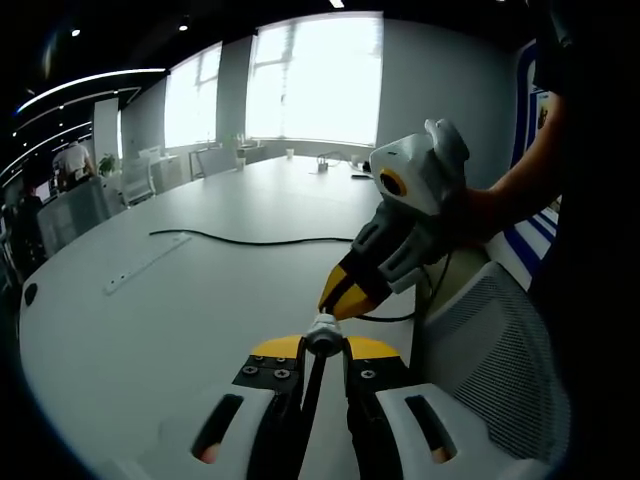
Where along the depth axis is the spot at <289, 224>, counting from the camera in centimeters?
61.1 cm
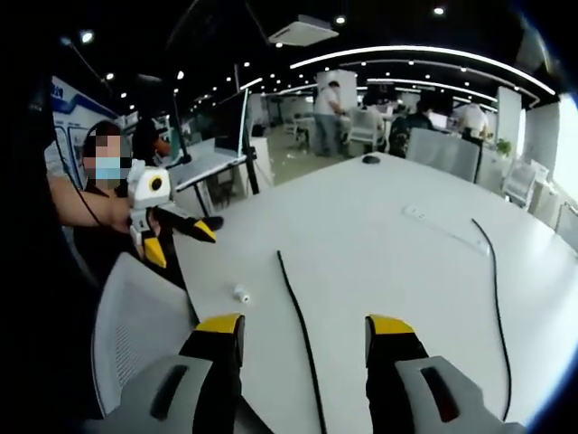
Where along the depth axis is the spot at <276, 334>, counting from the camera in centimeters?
26.3 cm
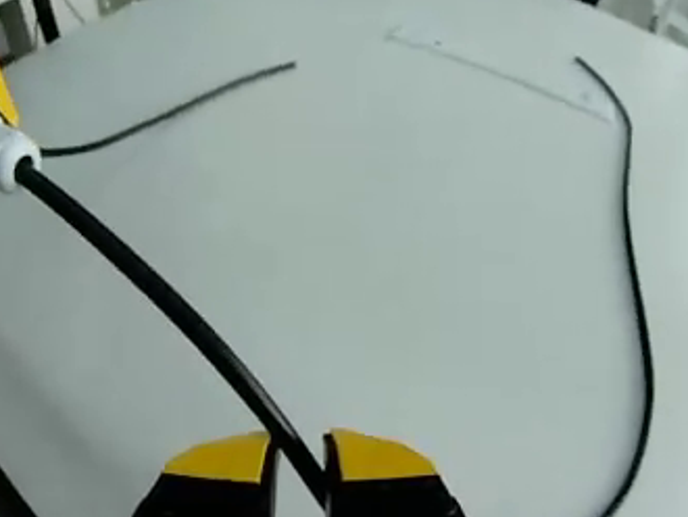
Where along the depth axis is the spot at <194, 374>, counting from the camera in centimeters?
21.6 cm
